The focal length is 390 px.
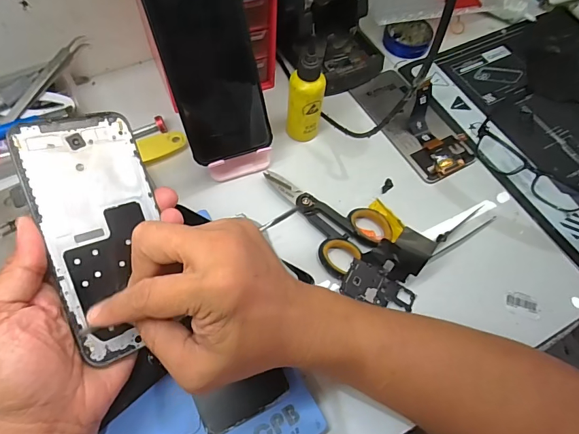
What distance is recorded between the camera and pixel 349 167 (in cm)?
43.0

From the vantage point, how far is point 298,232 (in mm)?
383

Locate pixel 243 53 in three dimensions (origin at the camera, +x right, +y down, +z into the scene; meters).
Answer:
(-0.039, -0.140, 0.338)

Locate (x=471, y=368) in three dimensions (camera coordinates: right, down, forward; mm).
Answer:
(123, 102, 267)

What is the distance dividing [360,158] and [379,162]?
21 millimetres

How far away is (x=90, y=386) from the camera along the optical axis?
0.777ft

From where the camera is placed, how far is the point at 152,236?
22.6 cm

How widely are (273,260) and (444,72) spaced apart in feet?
1.255

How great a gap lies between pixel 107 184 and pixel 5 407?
0.139 m

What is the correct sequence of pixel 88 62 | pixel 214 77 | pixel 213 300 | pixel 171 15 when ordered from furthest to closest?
pixel 88 62 > pixel 214 77 > pixel 171 15 > pixel 213 300

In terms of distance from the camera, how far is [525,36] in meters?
0.534

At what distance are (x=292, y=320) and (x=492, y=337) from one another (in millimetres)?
159

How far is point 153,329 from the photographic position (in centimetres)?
23.4

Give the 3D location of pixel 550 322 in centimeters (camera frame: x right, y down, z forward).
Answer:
(23.8, 9.6, 35.9)

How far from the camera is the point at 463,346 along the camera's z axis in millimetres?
276

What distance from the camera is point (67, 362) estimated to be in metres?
0.228

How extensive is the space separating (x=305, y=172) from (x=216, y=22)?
16.8 centimetres

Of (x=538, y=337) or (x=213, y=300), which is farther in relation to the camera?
(x=538, y=337)

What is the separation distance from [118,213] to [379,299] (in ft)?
0.743

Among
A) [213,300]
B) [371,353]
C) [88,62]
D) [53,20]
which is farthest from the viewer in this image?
[88,62]

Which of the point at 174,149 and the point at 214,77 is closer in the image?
the point at 214,77

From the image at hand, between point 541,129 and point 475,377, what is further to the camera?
point 541,129

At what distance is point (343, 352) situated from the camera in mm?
251
